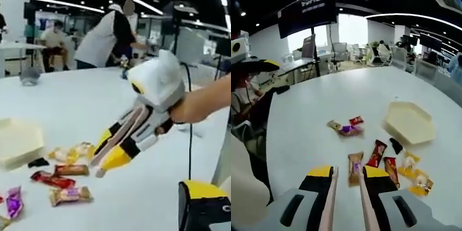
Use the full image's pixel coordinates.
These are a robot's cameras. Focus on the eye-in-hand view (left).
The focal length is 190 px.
is the surface at (95, 54) further away than 40 inches from cam
True or false?
Answer:
True.
What is the distance between the camera and the surface at (156, 223)?
Answer:
13.6 inches.
How far is the surface at (85, 212) from where the picture was taken?
Answer:
13.5 inches.
Which is farther from the spot the photo was taken from, the cream hexagonal tray at (8, 142) or the surface at (172, 156)?
Answer:
The surface at (172, 156).
Measured from the camera, is the surface at (216, 127) farther than the surface at (40, 165)? True or false?
Answer:
True.
Please report the distance between the lens and the surface at (209, 90).
Answer:
12.1 inches.
Judging from the image, how far is the surface at (216, 127) from the surface at (209, 90)?
Answer:
26.2 inches.
